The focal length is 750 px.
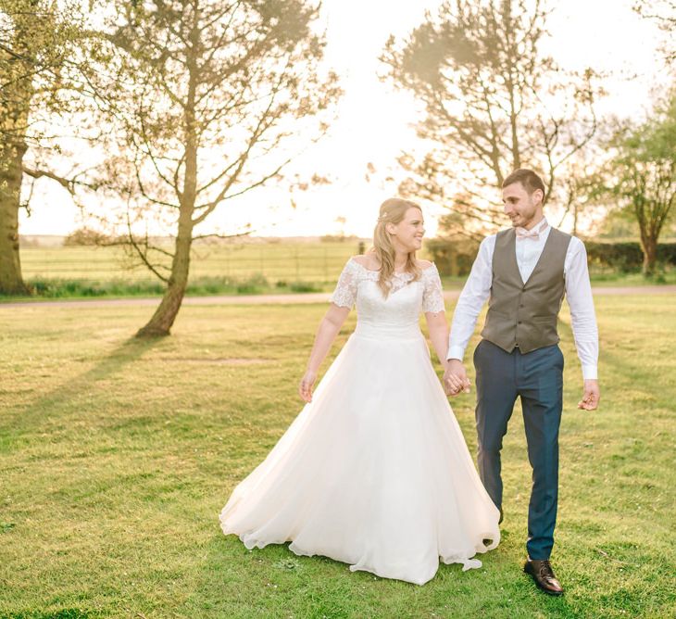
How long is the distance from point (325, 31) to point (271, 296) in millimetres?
12472

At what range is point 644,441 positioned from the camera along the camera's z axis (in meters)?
8.14

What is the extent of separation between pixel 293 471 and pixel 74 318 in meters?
15.2

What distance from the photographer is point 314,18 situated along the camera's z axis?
45.7ft

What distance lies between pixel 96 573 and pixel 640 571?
134 inches

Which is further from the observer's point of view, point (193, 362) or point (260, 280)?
point (260, 280)

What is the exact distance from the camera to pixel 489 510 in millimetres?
4793

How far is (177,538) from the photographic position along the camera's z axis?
5195 mm

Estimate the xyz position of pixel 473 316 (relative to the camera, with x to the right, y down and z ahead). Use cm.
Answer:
(84, 4, 467)

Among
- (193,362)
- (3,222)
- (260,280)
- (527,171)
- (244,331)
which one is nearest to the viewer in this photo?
(527,171)

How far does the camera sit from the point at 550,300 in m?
4.39

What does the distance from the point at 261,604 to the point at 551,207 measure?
1672 centimetres

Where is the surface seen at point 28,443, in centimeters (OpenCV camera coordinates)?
(-325, 140, 787)

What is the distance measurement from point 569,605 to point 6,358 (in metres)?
11.1

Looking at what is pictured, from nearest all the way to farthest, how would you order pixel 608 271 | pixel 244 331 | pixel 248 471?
pixel 248 471, pixel 244 331, pixel 608 271

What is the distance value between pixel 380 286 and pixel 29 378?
26.4ft

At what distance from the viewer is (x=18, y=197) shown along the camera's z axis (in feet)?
32.2

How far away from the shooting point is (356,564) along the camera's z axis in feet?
15.0

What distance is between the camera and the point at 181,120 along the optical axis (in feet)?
37.8

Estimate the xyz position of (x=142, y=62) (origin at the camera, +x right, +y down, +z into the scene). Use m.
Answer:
(-2.49, -3.13, 9.52)

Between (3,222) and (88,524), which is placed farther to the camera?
(3,222)

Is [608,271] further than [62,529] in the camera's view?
Yes

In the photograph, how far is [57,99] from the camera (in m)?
7.52
